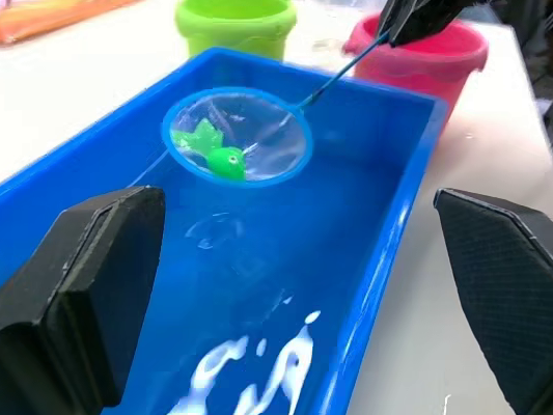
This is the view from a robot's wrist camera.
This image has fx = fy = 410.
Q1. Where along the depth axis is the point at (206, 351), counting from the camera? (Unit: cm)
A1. 20.7 centimeters

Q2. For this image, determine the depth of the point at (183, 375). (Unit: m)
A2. 0.196 meters

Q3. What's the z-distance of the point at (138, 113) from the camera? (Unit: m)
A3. 0.264 meters

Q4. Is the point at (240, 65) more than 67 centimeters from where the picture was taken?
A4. Nope

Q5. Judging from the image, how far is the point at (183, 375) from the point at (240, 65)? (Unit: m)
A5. 0.252 meters

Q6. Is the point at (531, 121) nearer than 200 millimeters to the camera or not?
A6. Nope

